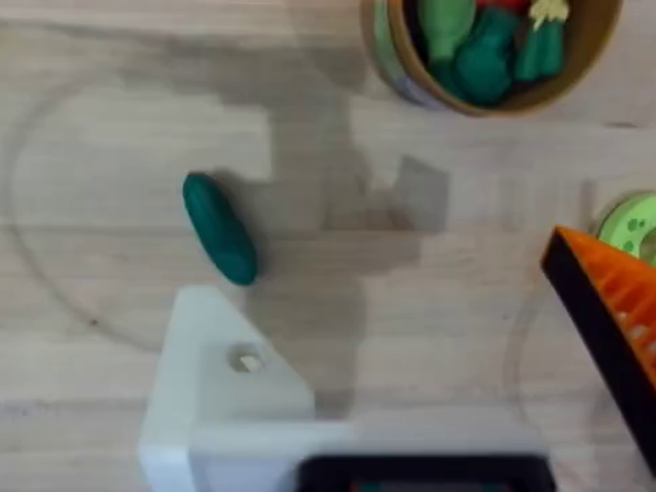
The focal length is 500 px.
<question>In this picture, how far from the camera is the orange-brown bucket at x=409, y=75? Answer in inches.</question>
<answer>12.9 in</answer>
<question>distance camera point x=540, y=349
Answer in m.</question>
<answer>0.443 m</answer>
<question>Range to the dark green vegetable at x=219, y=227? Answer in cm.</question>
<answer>35.7 cm</answer>
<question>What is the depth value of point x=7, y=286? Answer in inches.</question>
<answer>14.2 in</answer>
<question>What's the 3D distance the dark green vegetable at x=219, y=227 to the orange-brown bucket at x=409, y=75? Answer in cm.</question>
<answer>16.6 cm</answer>
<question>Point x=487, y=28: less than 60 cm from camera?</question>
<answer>yes</answer>
